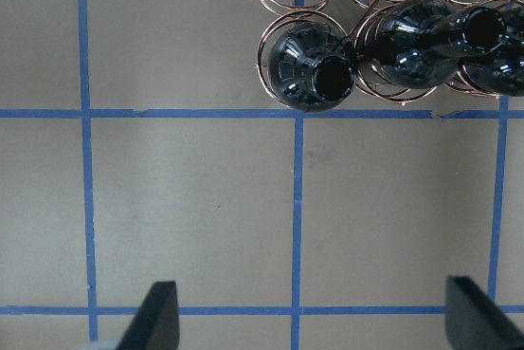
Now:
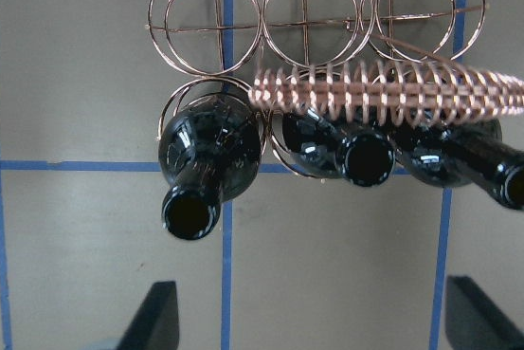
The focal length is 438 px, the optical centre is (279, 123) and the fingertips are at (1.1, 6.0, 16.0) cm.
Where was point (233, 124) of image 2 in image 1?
[336, 38]
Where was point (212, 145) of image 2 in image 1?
[323, 51]
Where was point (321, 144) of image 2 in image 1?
[419, 48]
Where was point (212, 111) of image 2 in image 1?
[312, 27]
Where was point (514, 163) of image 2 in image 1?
out of view
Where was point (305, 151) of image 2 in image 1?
[399, 61]
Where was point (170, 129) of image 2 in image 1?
[276, 51]
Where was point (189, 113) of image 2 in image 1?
[290, 33]
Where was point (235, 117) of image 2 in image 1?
[336, 32]
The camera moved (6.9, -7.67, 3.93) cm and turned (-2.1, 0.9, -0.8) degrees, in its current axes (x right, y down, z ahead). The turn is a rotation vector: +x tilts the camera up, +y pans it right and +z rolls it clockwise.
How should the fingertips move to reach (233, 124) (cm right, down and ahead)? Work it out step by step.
Match in image 1: (336, 38)
Lens distortion: small
Corrected for the turn = (336, 38) rotated by (2.1, -0.9, 0.8) degrees = (331, 22)
Shift in y = 22 - 124 = -102 px
Pixels from centre = 22 - 123 = -101 px
Depth = (focal length · move down - pixels from centre · move ahead) / shift = (438 · (-7.67) - (-101) · 3.93) / (-102) = (-3359.46 - (-396.93)) / (-102) = -2962.53 / (-102) = 29.0 cm
Right of the camera = (x - centre x) · depth / focal length = (233 - 279) · 29.0 / 438 = -3.0 cm
Down from the camera = (y - centre y) · depth / focal length = (124 - 123) · 29.0 / 438 = 0.1 cm
From the fingertips = (right, down, depth) - fingertips = (-3.0, 0.1, 29.0) - (1.1, 6.0, 16.0) = (-4.1, -5.9, 13.0) cm
Would the fingertips close on that exact spot? no
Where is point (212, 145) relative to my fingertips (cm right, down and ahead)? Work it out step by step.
Match in image 1: (323, 51)
Lens distortion: small
Corrected for the turn = (323, 51) rotated by (2.1, -0.9, 0.8) degrees = (317, 35)
Shift in y = 35 - 145 = -110 px
Pixels from centre = 35 - 123 = -88 px
Depth = (focal length · move down - pixels from centre · move ahead) / shift = (438 · (-7.67) - (-88) · 3.93) / (-110) = (-3359.46 - (-345.84)) / (-110) = -3013.62 / (-110) = 27.4 cm
Right of the camera = (x - centre x) · depth / focal length = (212 - 279) · 27.4 / 438 = -4.2 cm
Down from the camera = (y - centre y) · depth / focal length = (145 - 123) · 27.4 / 438 = 1.4 cm
From the fingertips = (right, down, depth) - fingertips = (-4.2, 1.4, 27.4) - (1.1, 6.0, 16.0) = (-5.3, -4.6, 11.4) cm
Would the fingertips close on that exact spot? no
